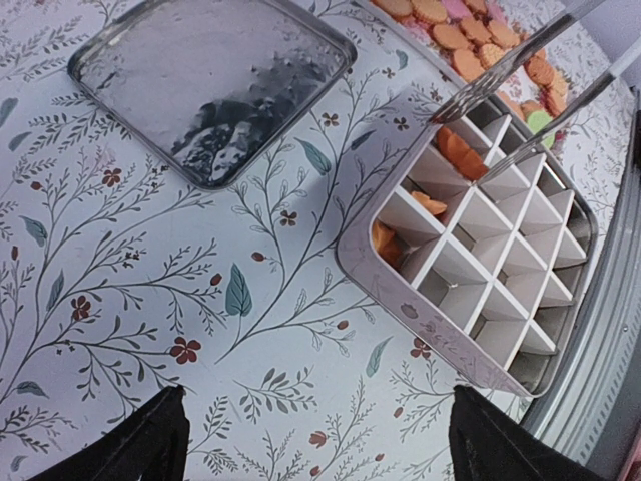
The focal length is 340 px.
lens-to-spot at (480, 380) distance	8.5 in
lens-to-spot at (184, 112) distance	8.8 in
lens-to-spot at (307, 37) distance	10.4 in
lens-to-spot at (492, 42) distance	12.7 in
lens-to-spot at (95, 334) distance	7.1 in
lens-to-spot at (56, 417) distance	6.2 in
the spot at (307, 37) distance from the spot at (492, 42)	9.0 in
